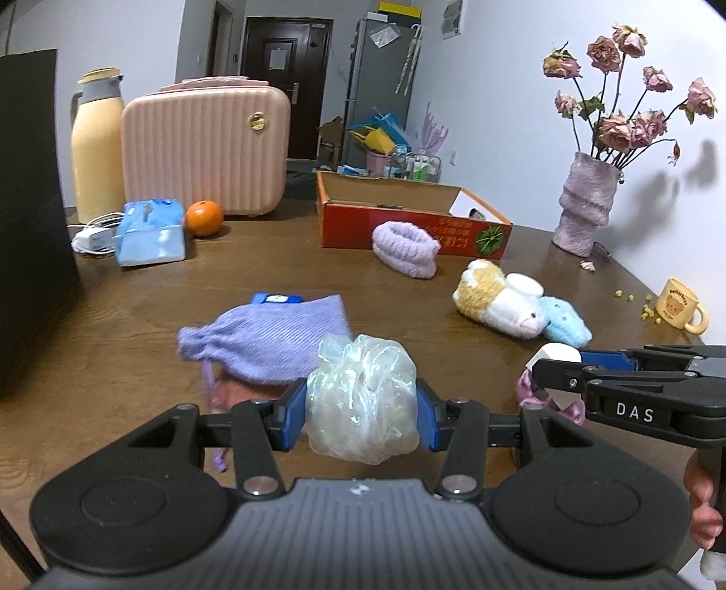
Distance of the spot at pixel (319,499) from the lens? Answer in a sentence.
The spot at pixel (319,499) has a depth from the camera of 56 mm.
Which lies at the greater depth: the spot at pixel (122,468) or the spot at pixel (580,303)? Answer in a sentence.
Measured from the camera, the farther of the spot at pixel (122,468) and the spot at pixel (580,303) is the spot at pixel (580,303).
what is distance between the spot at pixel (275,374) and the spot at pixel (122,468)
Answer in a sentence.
The distance of the spot at pixel (275,374) from the spot at pixel (122,468) is about 165 mm.
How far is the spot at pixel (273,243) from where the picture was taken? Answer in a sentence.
The spot at pixel (273,243) is at a depth of 509 mm.
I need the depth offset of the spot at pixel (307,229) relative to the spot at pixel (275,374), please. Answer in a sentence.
From the viewpoint, the spot at pixel (307,229) is farther than the spot at pixel (275,374) by approximately 348 mm.
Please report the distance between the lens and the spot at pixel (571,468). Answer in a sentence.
The spot at pixel (571,468) lies at roughly 57 mm from the camera.
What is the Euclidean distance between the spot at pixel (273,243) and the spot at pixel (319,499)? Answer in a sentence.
A string stretched from the spot at pixel (273,243) to the spot at pixel (319,499) would measure 489 mm.
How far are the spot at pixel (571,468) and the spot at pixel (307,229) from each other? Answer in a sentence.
The actual distance between the spot at pixel (571,468) and the spot at pixel (307,229) is close to 552 mm.
